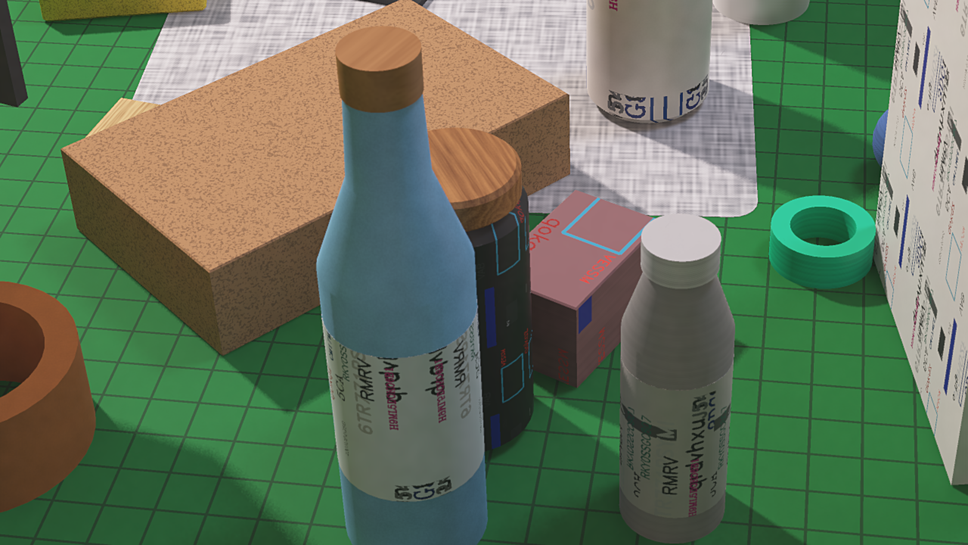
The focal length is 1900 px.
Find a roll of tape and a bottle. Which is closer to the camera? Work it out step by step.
Roll of tape: pixel (820, 259), depth ≈ 90.5 cm
Bottle: pixel (400, 314), depth ≈ 69.7 cm
Depths: 69.7 < 90.5
Closer to the camera: bottle
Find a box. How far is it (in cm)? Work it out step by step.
Pixel: (581, 283)
Opposite edges: (547, 375), (602, 200)
Size in the image = √((602 − 547)² + (375 − 200)²) = 183 px
True size ≈ 8.9 cm
Depth = focal length × true size ÷ size in the image = 1900 × 8.9 ÷ 183 = 92.4 cm
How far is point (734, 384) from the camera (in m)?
0.864
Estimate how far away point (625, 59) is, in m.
1.005
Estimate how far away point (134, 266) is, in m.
0.933
